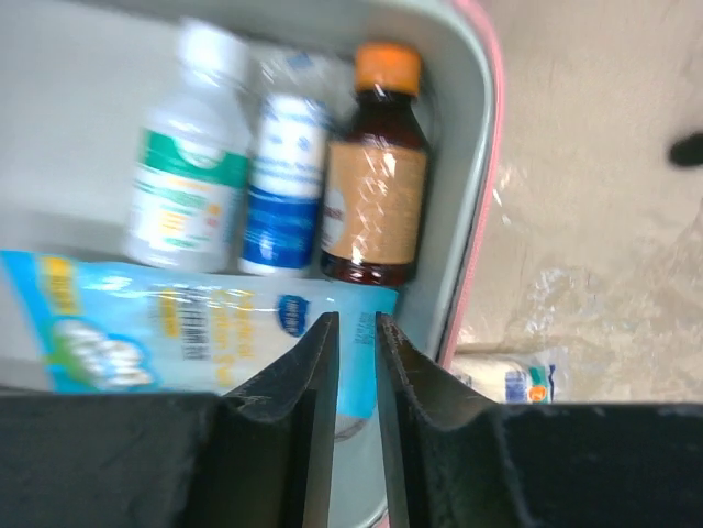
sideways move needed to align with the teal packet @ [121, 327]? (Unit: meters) 0.111 meters to the left
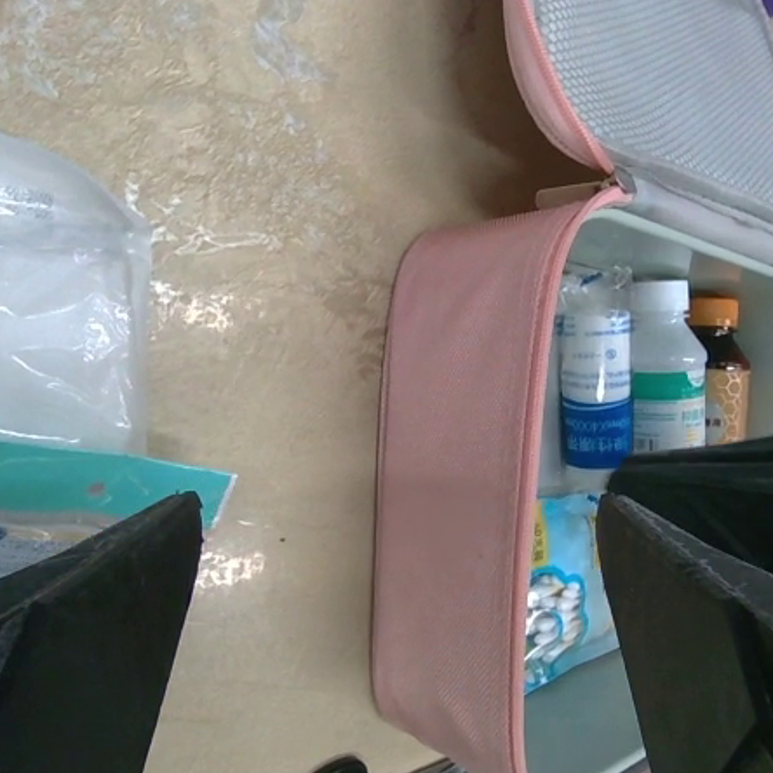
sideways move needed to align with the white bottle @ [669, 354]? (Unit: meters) 0.131 meters to the right
